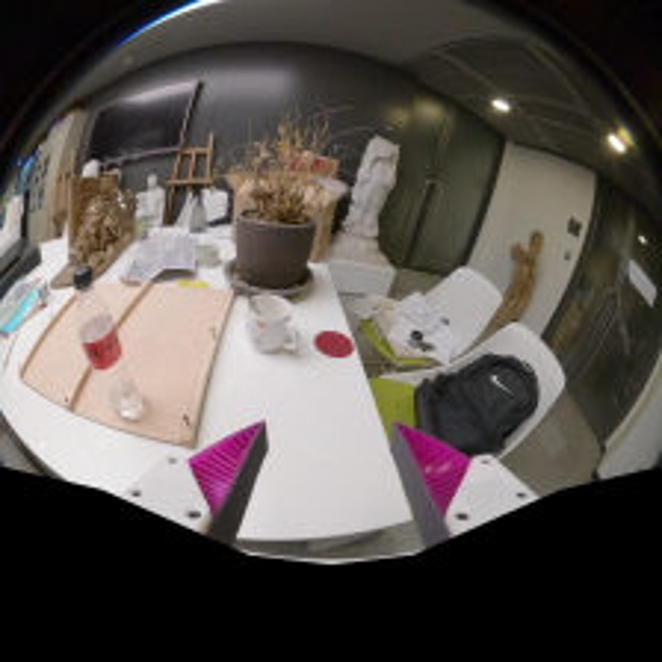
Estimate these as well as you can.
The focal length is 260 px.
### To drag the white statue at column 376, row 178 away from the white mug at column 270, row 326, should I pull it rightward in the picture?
yes

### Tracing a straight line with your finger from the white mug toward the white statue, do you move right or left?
right

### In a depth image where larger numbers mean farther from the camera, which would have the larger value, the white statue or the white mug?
the white statue

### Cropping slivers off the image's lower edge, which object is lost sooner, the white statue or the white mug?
the white mug

